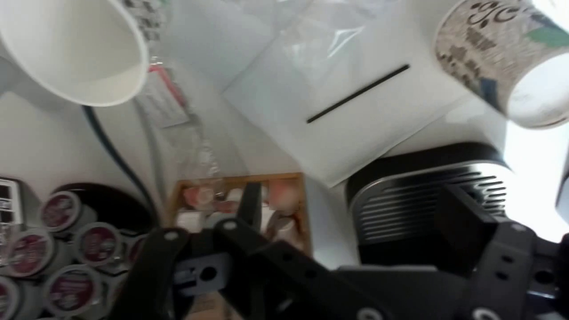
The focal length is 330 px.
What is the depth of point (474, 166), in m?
0.363
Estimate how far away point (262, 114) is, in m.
0.369
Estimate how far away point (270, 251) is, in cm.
9.4
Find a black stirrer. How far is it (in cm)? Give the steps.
Location: (357, 93)
Endpoints: (306, 121), (409, 65)
Apparent size = √((409 − 306)² + (121 − 65)²) = 117 px
Real size ≈ 12.1 cm
Depth = focal length × real size ÷ apparent size = 330 × 12.1 ÷ 117 = 34.1 cm
